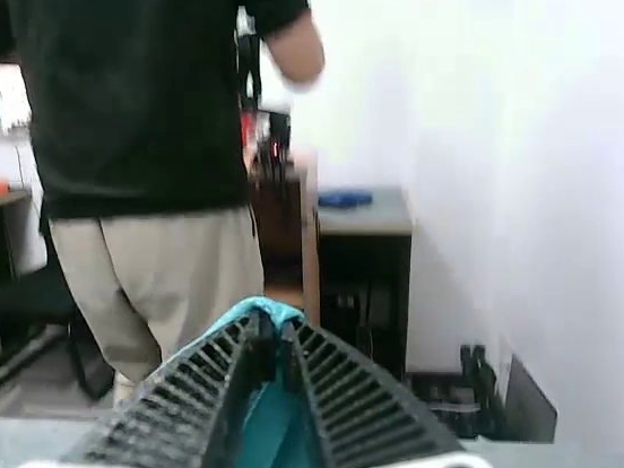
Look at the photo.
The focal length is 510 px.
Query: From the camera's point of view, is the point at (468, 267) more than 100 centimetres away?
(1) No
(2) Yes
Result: (2)
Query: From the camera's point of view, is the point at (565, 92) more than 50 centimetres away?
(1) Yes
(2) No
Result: (1)
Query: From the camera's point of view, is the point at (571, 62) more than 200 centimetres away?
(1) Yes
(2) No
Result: (2)
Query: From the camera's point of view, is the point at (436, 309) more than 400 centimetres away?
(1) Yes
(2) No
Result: (2)
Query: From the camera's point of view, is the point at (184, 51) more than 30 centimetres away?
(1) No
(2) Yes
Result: (2)
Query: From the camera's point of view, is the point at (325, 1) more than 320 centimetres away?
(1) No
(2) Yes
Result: (1)
